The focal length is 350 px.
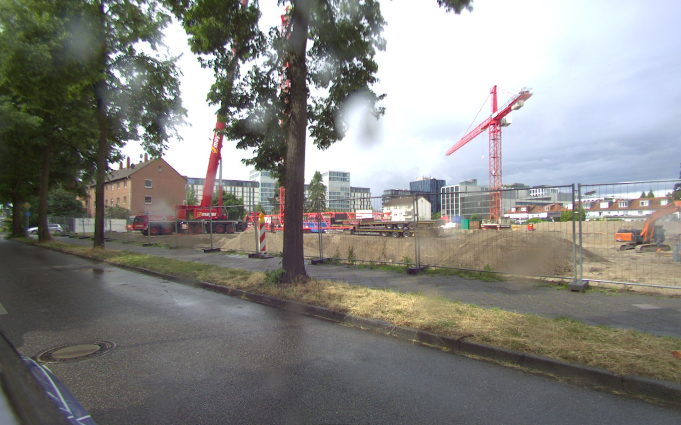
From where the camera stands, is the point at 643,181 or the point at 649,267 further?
the point at 649,267

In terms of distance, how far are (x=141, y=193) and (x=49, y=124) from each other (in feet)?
127

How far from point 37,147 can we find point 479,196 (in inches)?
1246

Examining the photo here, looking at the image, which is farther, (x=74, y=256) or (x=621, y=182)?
(x=74, y=256)

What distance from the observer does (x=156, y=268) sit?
416 inches

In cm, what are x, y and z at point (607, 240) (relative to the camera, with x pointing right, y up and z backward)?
(4946, -521, -6437)

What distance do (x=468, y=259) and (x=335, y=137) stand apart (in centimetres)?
2433

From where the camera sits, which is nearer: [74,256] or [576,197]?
[576,197]

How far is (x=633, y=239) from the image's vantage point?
43854 mm

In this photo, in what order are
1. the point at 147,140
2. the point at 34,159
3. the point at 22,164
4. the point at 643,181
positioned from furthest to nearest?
1. the point at 22,164
2. the point at 34,159
3. the point at 147,140
4. the point at 643,181

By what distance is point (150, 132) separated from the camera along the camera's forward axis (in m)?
19.0

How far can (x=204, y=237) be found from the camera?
143 feet

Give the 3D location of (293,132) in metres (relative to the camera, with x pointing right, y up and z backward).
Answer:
(-0.85, 1.57, -7.28)

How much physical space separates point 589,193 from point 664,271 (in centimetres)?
2792

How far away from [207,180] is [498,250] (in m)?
39.5

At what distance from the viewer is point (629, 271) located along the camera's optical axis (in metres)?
26.0

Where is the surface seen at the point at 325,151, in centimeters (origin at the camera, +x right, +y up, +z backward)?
(-24, 153, -922)

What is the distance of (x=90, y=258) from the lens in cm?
1439

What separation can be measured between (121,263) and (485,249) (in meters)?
26.6

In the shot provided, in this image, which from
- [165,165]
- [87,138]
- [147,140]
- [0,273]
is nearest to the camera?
[0,273]

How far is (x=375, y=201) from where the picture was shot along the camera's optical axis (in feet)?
32.2

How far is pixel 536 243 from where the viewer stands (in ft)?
113

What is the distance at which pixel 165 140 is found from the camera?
17307 millimetres
